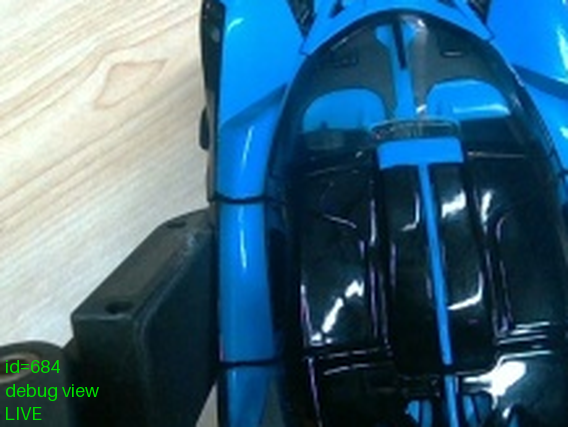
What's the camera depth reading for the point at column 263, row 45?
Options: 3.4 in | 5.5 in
3.4 in
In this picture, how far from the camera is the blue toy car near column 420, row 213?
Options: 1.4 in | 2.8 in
2.8 in
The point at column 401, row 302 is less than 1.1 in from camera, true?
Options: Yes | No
No
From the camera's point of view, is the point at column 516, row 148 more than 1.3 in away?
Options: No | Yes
Yes
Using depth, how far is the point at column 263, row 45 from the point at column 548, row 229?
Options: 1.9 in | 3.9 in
1.9 in
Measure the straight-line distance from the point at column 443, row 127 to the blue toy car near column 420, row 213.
0.6 in
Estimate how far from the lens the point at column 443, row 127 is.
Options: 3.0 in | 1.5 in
3.0 in
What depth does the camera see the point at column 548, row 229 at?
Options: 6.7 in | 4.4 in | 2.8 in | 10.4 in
2.8 in
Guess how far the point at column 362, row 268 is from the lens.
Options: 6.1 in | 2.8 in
2.8 in
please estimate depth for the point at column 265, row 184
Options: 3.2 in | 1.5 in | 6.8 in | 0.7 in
3.2 in
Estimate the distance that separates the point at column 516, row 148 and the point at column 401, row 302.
1.1 in
